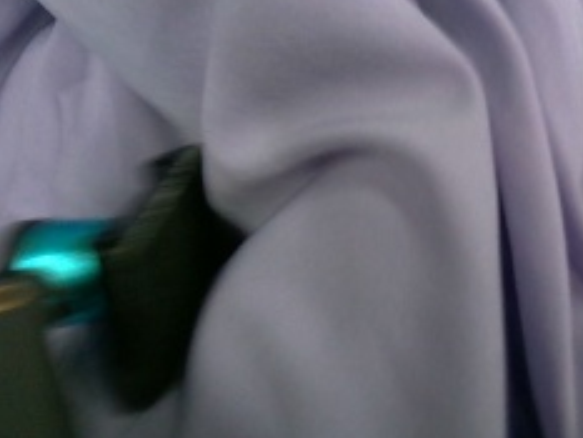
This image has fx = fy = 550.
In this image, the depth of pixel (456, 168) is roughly 6.7 cm.
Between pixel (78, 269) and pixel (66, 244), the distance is 0.5 cm.
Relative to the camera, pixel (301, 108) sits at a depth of 7.7 cm.
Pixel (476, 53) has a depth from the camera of 7.4 cm.
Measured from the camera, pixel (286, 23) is 7.6 cm away.
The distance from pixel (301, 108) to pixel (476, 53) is 2.6 cm.
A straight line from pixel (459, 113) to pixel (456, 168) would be 0.8 cm long.
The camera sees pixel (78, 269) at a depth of 7.9 cm.
